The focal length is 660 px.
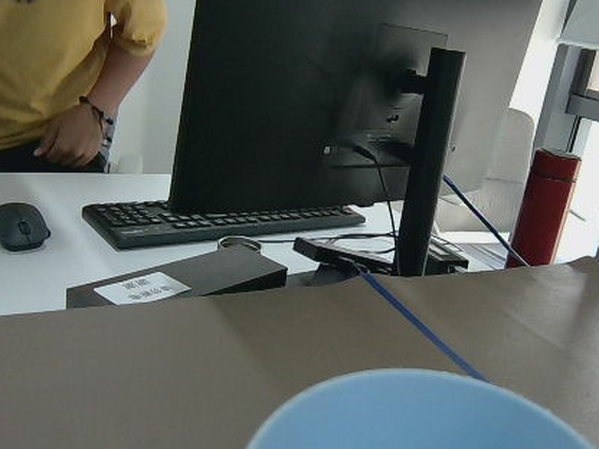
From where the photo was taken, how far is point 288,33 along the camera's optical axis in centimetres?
66.3

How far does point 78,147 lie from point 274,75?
60.3 cm

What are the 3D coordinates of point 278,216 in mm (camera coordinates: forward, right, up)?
(1082, -33, 13)

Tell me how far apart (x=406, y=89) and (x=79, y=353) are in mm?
476

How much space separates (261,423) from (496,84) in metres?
0.633

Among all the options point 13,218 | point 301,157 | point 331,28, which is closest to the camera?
point 331,28

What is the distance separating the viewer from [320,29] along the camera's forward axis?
682 mm

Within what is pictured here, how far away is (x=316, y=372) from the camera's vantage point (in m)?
0.504

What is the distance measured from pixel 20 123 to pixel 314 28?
0.677 m

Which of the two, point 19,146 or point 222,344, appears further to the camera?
point 19,146

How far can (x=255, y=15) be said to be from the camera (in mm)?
635

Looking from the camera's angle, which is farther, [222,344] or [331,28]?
[331,28]

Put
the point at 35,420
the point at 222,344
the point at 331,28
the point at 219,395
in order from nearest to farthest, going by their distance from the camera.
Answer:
1. the point at 35,420
2. the point at 219,395
3. the point at 222,344
4. the point at 331,28

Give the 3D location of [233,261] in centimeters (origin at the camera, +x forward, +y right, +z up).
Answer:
(76.1, -7.4, -4.2)

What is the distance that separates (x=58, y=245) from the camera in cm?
89.6

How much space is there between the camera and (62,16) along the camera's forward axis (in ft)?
3.487

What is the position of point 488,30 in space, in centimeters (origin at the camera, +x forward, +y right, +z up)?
(84.0, 24.3, 24.9)

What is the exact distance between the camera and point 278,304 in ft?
1.976

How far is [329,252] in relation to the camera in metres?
0.854

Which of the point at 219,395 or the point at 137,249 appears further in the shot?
the point at 137,249

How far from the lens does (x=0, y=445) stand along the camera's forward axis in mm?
386

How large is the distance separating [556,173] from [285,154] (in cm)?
37.1

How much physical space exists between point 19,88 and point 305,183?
59.8cm
